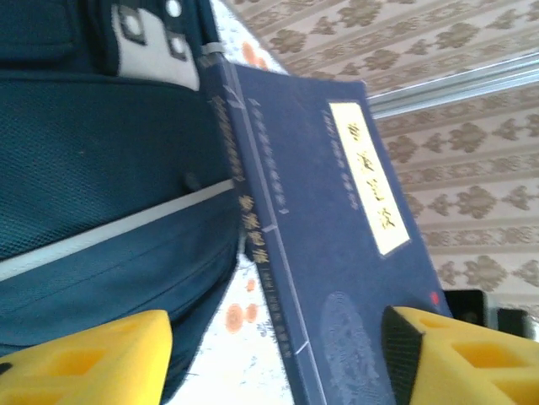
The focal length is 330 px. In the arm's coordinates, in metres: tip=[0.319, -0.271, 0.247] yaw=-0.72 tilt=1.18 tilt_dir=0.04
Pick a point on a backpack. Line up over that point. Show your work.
Backpack: pixel (101, 169)
Where the gripper would land: (14, 307)
Error right in the picture ≈ 0.038 m
Error up in the picture ≈ 0.088 m
Picture right, in the arm's axes = (cos(yaw), sin(yaw)) = (cos(-0.72), sin(-0.72)) = (0.752, -0.659)
Picture up, in the arm's axes = (-sin(yaw), cos(yaw)) = (0.659, 0.752)
Move = error right · picture right + error up · picture up = 0.038 · (0.752, -0.659) + 0.088 · (0.659, 0.752) = (0.087, 0.041) m
Target = tip + move = (0.319, -0.271) + (0.087, 0.041) = (0.406, -0.230) m
Length of the move = √(0.087² + 0.041²) = 0.096 m
Lined up before moving (within 0.02 m)? 0.096 ≥ 0.02, so no
